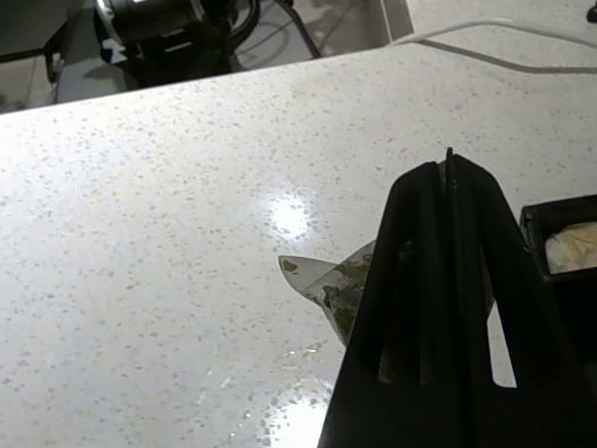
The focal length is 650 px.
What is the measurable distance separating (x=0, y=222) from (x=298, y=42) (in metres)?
1.04

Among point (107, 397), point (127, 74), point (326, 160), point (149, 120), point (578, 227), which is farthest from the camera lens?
point (127, 74)

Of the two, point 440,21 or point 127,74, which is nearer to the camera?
point 440,21

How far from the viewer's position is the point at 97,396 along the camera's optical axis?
0.42 meters

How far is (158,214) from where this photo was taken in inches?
18.92

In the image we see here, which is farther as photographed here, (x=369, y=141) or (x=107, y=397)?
(x=369, y=141)

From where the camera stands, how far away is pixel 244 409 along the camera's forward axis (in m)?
0.39

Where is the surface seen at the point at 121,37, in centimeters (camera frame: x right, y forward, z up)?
(-34.4, 132.6, 37.0)

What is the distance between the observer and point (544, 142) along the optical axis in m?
0.44

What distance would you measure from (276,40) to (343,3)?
0.45 metres

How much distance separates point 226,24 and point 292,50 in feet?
0.51

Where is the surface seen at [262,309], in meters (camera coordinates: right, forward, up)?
(-0.021, 0.421, -0.055)

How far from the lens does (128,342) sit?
1.414 feet

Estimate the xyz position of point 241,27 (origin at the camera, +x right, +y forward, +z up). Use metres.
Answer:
(-0.121, 1.450, 0.436)

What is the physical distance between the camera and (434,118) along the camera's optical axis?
1.558 ft

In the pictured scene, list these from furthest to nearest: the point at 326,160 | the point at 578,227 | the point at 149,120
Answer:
the point at 149,120
the point at 326,160
the point at 578,227

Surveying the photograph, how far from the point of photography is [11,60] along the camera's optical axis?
6.450 feet

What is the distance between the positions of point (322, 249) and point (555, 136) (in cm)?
18.7

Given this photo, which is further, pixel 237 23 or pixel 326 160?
pixel 237 23

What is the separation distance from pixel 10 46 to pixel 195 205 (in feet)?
5.40

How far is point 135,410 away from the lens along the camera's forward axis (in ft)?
1.33

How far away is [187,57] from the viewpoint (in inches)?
55.51

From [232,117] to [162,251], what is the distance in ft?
0.41
